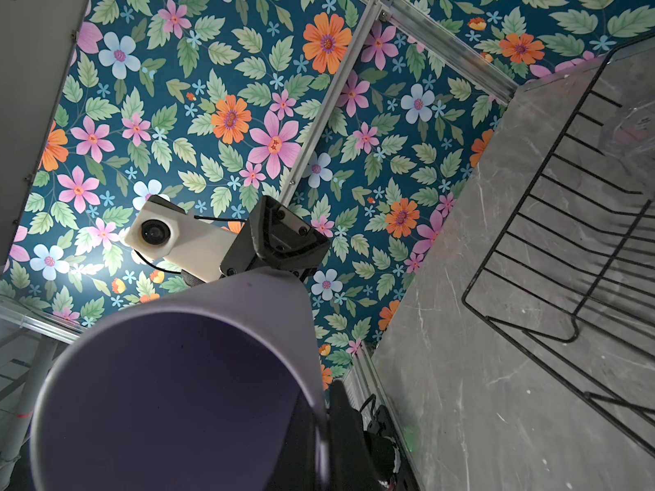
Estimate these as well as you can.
**Question:** How do point (482, 437) and point (340, 206) compare, which is closer to the camera?
**Answer:** The nearer one is point (482, 437).

**Question:** Could you estimate how far point (418, 390) is from the camera?
**Answer:** Roughly 55.2 cm from the viewpoint.

**Question:** Guess how far point (629, 27) is from the lens.
**Answer:** I'd estimate 42.4 cm.

